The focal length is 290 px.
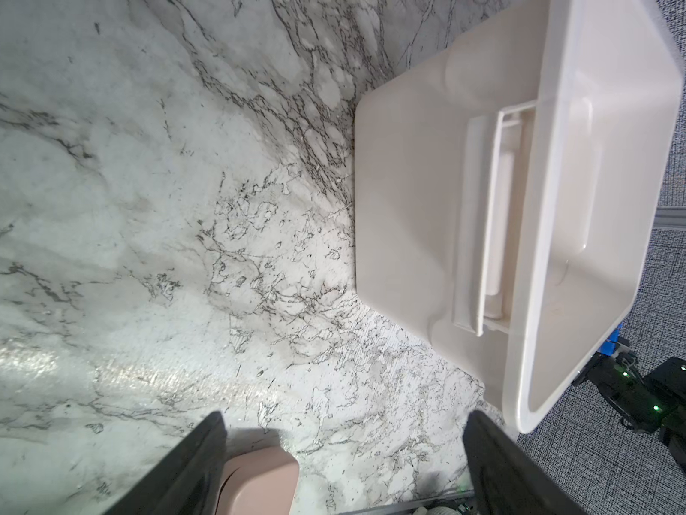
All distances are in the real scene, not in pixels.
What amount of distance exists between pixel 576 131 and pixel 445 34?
0.194m

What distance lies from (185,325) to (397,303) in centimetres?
15.8

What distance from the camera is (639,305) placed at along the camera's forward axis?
0.705 meters

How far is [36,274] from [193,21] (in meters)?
0.165

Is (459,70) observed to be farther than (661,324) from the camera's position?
No

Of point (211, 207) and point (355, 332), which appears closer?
point (211, 207)

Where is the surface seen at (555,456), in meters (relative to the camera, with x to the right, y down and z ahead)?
(0.528, 0.463, 0.701)

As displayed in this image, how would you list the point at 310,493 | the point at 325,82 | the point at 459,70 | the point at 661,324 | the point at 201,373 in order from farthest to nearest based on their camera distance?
the point at 661,324 → the point at 310,493 → the point at 325,82 → the point at 201,373 → the point at 459,70

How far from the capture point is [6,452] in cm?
15.9

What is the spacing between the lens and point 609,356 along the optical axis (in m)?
0.543

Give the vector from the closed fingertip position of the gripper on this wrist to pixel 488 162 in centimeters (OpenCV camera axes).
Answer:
(6.1, -9.0, 2.7)

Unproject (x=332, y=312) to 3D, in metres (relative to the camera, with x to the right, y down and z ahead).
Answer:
(-0.010, 0.052, 0.285)

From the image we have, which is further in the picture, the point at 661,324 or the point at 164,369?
the point at 661,324

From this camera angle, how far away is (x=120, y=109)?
0.551 feet

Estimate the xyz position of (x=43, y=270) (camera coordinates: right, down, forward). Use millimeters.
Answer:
(-164, 7, 158)

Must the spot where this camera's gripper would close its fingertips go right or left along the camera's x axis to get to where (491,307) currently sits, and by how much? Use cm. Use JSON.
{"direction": "right", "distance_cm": 7.7}

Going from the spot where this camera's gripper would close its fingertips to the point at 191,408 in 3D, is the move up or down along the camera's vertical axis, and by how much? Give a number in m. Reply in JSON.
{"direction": "down", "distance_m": 0.055}

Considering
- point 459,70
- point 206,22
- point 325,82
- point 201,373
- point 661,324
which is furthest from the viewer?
point 661,324

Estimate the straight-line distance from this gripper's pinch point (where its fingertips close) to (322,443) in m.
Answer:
0.251

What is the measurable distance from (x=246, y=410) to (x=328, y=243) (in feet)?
0.505

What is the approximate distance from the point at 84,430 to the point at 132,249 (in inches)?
4.34

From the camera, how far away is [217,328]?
219mm

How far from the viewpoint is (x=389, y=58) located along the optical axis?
0.279 meters

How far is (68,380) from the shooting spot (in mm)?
171

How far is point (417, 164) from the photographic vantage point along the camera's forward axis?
19.6 cm

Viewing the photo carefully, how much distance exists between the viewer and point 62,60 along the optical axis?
152mm

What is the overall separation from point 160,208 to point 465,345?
207 millimetres
